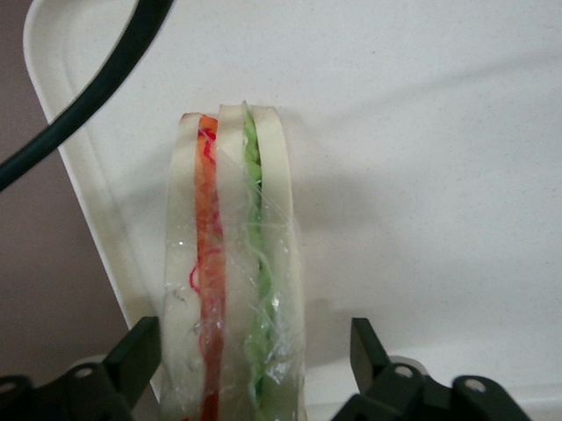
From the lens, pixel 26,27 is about 15.9 cm away.
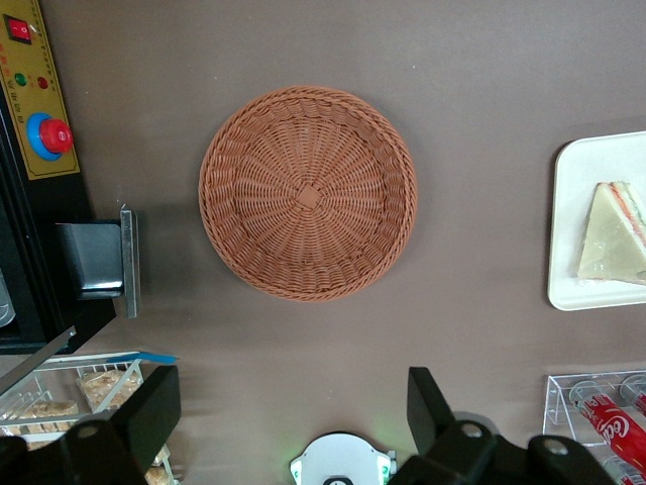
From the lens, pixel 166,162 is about 56.8 cm away.
